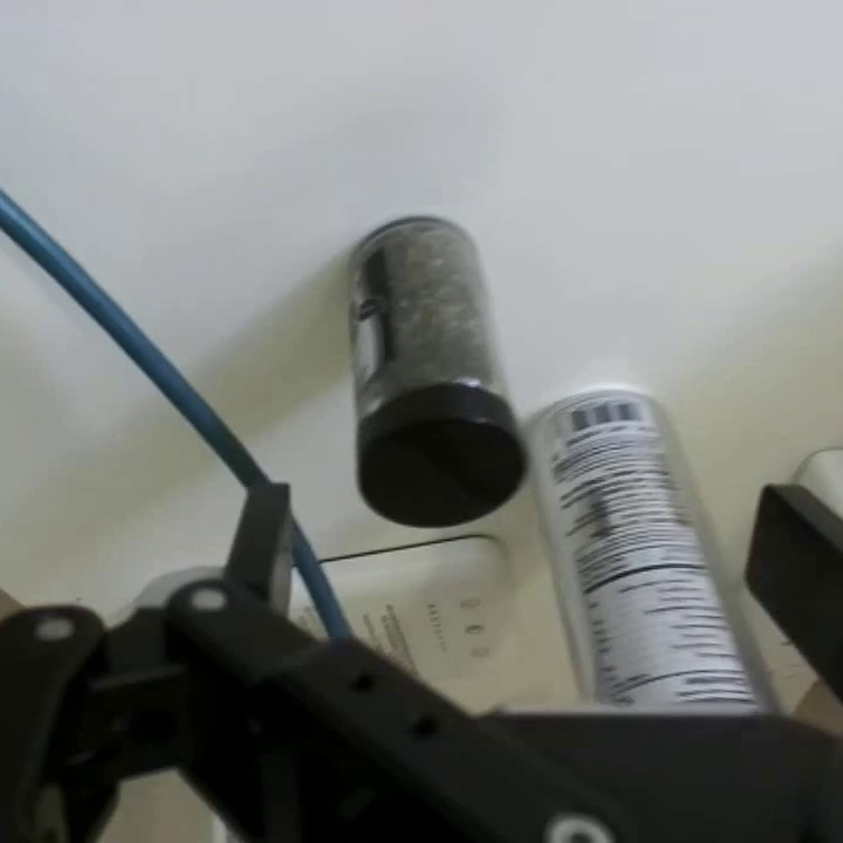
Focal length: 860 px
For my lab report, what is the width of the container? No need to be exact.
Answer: 38 mm
